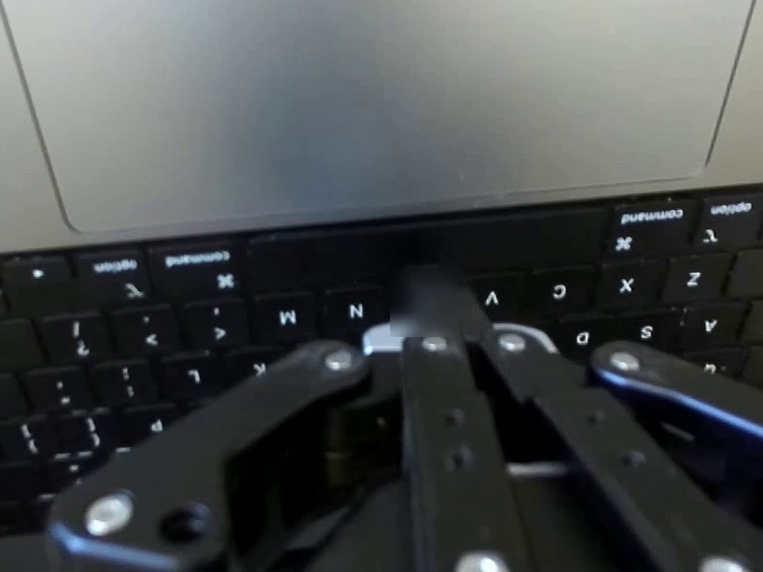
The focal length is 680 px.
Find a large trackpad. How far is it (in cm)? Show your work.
Pixel: (298, 57)
Opposite edges: (23, 66), (734, 57)
Size in pixels = sqrt((734 - 23)**2 + (66 - 57)**2) = 711 px
Real size ~ 15.9 cm
Distance = focal length * real size / size in pixels = 680 * 15.9 / 711 = 15.2 cm
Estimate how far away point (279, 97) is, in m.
0.154
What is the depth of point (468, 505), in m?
0.078
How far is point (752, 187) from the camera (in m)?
0.178
